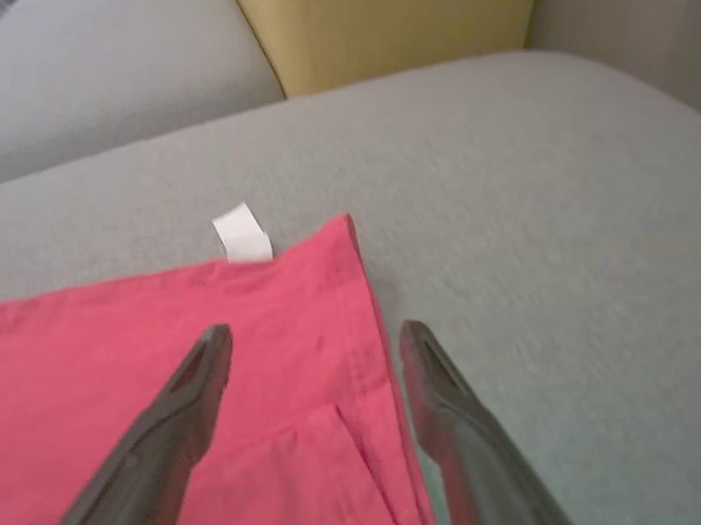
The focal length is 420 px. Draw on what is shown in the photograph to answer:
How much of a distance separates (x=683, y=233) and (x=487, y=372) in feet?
0.476

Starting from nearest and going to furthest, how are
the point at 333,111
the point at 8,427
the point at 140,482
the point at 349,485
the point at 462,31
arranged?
1. the point at 140,482
2. the point at 349,485
3. the point at 8,427
4. the point at 333,111
5. the point at 462,31

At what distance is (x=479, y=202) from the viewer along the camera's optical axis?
0.269 metres

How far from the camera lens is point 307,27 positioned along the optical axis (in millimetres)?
490

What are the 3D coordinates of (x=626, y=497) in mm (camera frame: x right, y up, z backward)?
(101, -86, -153)

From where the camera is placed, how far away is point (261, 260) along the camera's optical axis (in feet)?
0.767

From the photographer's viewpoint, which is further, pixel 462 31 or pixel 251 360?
pixel 462 31

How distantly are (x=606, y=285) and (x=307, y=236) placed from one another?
0.524 ft

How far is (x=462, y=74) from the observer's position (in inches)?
16.66

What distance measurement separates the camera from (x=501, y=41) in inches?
22.00

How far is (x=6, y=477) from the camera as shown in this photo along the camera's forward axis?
6.48 inches

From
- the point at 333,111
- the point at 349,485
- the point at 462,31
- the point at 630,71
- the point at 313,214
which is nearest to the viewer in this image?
the point at 349,485

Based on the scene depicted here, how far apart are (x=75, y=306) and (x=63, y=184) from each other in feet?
0.544

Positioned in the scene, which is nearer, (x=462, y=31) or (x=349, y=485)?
(x=349, y=485)

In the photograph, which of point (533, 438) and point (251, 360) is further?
point (251, 360)

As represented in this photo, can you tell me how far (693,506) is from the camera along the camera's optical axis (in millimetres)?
149

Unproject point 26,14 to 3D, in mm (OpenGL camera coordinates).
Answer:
(-674, 523, -839)

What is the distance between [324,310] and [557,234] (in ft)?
0.454

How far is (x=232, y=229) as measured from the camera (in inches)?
10.32

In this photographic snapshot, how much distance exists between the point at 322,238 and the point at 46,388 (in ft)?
0.531

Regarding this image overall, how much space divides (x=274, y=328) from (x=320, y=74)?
412 mm

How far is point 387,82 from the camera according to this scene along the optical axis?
0.428 metres

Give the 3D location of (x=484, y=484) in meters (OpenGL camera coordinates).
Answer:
(0.021, -0.036, -0.066)
